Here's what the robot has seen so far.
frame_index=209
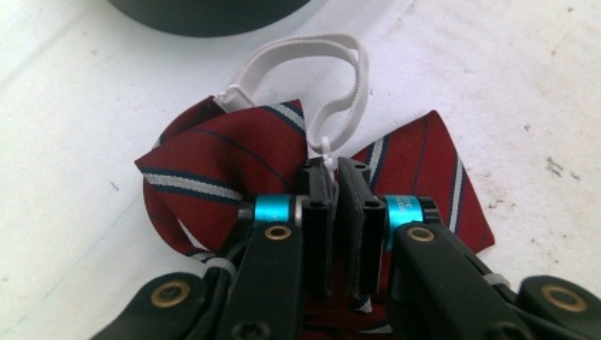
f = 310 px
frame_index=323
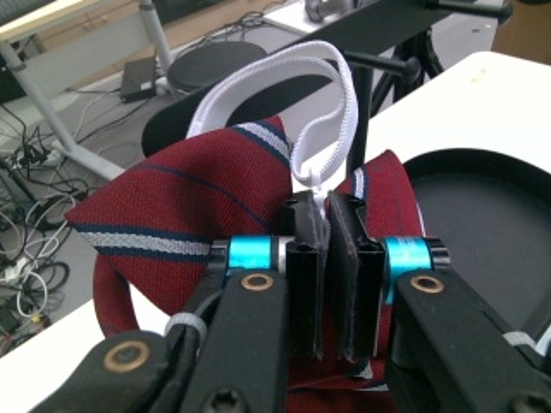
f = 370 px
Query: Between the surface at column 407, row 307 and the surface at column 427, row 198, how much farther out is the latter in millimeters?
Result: 269 millimetres.
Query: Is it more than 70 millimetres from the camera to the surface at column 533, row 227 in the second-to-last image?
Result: Yes.
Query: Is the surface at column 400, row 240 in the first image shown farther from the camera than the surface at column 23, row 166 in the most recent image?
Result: No.
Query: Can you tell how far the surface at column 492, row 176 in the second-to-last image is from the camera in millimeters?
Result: 137 millimetres.
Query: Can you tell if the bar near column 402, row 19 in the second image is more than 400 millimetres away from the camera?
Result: No.
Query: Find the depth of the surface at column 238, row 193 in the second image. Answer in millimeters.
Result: 95 millimetres.
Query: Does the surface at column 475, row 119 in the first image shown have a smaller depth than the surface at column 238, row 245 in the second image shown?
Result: No.
